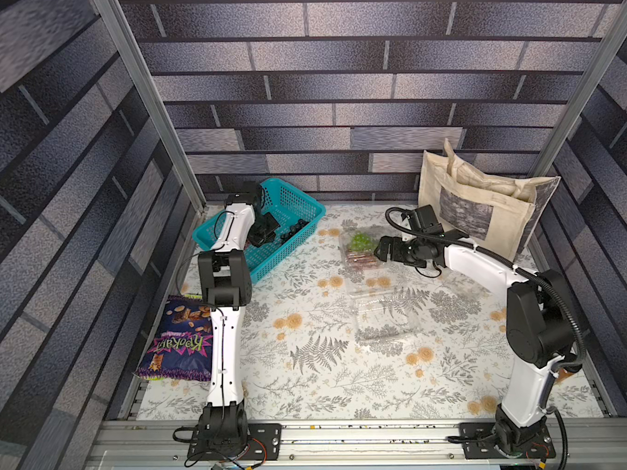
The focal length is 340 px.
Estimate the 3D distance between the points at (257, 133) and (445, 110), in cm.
58.4
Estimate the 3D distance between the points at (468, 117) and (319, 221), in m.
0.585
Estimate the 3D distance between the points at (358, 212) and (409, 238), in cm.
20.9
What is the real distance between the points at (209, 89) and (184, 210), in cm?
45.4
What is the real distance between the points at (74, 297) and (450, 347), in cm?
88.5
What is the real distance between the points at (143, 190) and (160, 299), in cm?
34.1
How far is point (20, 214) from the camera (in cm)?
57.1
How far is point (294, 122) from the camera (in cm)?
103.2
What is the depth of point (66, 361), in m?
0.672
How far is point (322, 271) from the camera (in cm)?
105.4
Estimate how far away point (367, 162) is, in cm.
114.8
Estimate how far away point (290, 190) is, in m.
1.146
